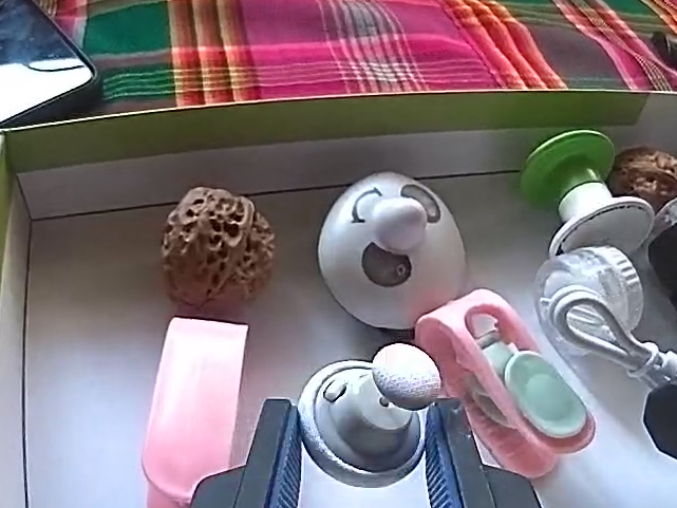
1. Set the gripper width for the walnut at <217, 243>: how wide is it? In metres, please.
0.028 metres
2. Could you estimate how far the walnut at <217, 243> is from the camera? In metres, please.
0.149 metres
